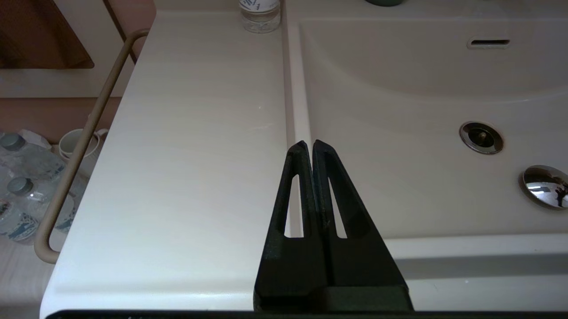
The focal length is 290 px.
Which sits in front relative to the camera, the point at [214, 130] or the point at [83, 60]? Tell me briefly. The point at [214, 130] is closest.
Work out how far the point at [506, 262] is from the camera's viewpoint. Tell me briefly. I'd estimate 9.5 inches.
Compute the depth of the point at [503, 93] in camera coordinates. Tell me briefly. I'd say 19.0 inches.
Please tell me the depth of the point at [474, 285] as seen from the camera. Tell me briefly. Estimated at 10.2 inches.
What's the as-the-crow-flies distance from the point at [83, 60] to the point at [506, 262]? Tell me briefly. approx 28.0 inches
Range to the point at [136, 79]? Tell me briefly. Estimated at 14.9 inches.
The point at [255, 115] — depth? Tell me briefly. Looks like 14.2 inches.
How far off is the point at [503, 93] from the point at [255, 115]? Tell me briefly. Close to 17.1 inches.
